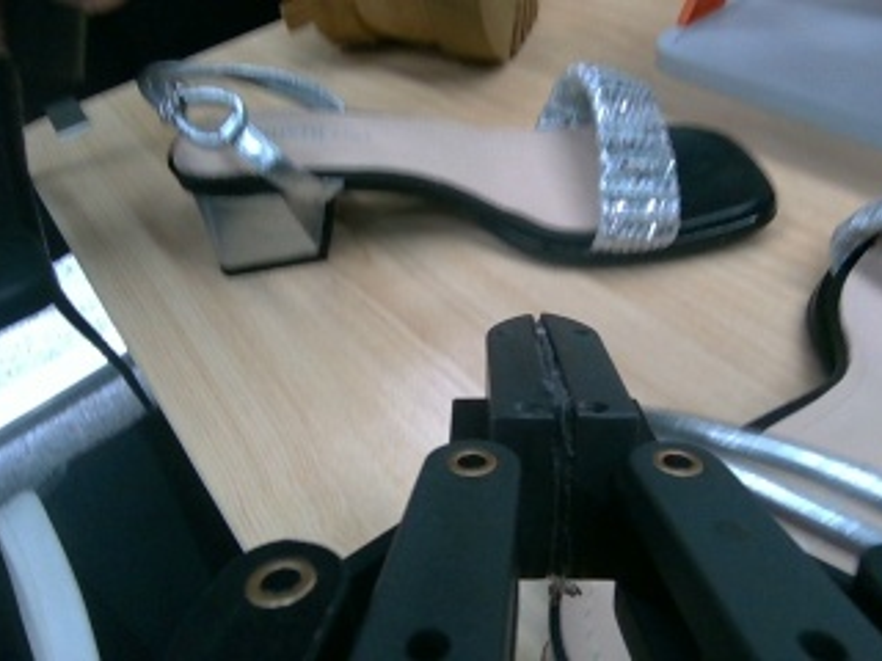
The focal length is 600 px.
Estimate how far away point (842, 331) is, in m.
0.18
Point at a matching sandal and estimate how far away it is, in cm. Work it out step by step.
Location: (610, 185)
Opposite edges: (172, 168), (756, 168)
Span in the image = 756 − 172 = 584 px
Real span ≈ 23.4 cm
Distance = focal length × real span ÷ span in the image = 600 × 23.4 ÷ 584 = 24.0 cm
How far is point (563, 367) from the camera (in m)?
0.09
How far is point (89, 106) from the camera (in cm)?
40.9
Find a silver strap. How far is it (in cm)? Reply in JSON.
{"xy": [602, 100], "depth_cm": 23.5}
